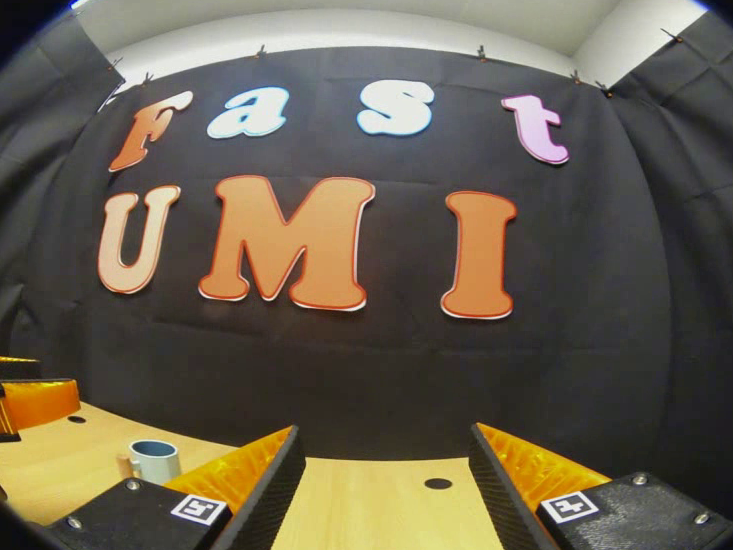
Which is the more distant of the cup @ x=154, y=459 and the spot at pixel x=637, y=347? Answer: the spot at pixel x=637, y=347
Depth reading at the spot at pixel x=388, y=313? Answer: about 59.9cm
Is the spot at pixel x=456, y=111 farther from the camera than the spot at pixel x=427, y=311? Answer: yes
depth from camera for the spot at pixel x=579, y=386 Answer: about 57.3cm
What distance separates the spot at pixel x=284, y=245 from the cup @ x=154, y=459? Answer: about 48.7cm
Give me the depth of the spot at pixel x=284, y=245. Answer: about 61.1cm
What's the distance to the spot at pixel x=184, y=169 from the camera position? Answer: about 66.1cm
